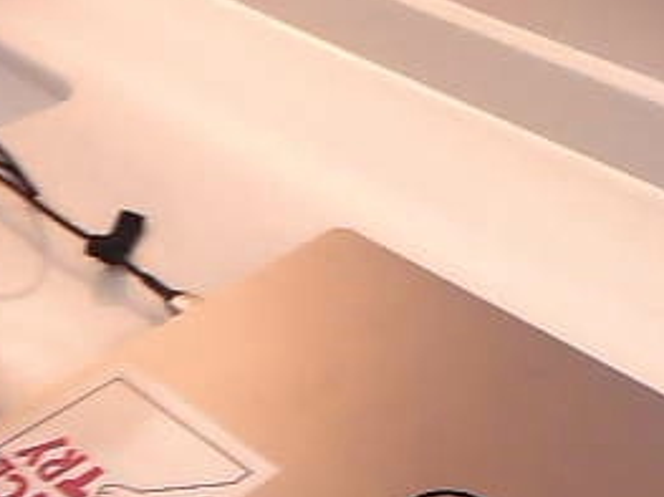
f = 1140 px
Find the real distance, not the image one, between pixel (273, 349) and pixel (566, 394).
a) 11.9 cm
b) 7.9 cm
a
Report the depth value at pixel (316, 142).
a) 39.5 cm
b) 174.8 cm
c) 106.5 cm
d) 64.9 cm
d
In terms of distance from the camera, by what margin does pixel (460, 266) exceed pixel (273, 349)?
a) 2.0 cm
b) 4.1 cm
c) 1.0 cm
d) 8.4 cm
d
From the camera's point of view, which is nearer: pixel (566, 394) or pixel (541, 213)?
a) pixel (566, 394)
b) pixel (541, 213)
a
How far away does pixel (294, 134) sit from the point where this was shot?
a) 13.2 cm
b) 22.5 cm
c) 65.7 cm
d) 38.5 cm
c
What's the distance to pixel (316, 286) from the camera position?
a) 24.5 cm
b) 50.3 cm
b
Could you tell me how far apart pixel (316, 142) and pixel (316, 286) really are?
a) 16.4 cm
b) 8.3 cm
a
